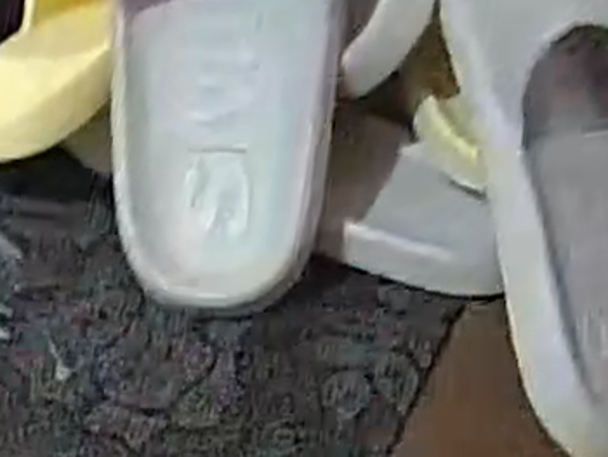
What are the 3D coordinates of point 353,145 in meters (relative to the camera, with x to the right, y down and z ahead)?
(0.024, -0.041, 0.616)

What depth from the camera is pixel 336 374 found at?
1.744ft

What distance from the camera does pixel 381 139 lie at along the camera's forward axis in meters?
0.619

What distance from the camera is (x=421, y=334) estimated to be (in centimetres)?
54.9

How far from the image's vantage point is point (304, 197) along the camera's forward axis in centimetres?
54.9

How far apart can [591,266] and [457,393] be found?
0.076 meters

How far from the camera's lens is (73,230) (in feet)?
1.883

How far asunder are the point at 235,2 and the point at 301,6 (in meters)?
0.029

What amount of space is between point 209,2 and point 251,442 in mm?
192

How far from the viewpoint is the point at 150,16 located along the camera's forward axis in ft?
1.817

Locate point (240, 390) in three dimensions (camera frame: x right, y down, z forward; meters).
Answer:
(-0.026, 0.066, 0.521)

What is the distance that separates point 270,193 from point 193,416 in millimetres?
103

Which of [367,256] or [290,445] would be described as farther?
[367,256]

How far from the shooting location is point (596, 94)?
555 millimetres

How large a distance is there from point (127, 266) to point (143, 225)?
0.076 feet

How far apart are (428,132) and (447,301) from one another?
7.7 centimetres

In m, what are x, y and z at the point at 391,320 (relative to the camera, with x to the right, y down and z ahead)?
(0.037, 0.040, 0.554)

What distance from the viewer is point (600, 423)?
512 mm

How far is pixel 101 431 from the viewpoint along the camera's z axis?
497 mm
